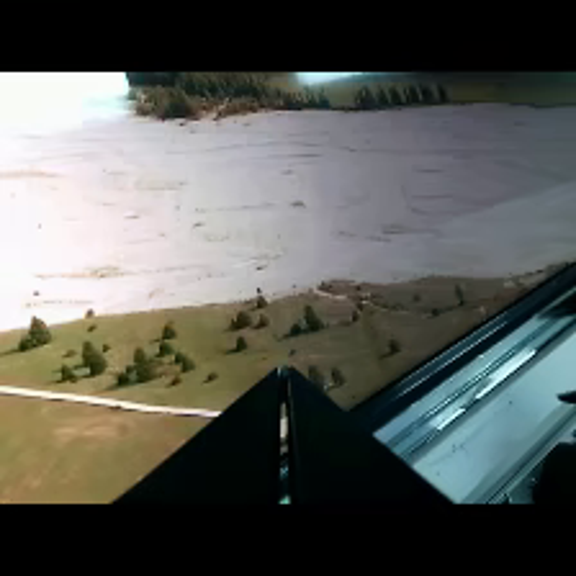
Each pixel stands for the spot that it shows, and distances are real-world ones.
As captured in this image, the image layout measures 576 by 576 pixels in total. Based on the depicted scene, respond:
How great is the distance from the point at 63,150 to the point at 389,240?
1.062 ft

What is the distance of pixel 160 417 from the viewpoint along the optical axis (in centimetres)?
43.1

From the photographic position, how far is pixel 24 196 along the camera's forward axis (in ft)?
1.426

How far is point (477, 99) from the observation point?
74.2 cm

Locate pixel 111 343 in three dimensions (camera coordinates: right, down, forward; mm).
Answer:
(-111, 32, 436)

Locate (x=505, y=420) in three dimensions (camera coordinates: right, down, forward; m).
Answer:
(0.238, 0.124, 0.623)

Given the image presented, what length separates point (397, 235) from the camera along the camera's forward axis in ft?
2.065

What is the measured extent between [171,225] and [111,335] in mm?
106

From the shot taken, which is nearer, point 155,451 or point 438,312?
point 155,451

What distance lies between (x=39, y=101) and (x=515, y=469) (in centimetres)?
54.7

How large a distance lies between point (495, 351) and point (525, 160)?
11.24 inches

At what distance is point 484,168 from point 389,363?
0.304 metres

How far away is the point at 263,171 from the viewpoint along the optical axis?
0.552 metres

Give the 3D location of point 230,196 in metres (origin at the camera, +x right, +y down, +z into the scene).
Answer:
(-0.033, -0.086, 0.528)

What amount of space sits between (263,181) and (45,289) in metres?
0.216

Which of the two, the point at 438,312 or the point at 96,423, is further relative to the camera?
the point at 438,312

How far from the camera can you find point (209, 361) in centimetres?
47.1

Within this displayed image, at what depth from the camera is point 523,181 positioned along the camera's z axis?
768mm

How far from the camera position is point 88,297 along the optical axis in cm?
44.3

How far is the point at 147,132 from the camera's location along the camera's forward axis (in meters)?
0.497
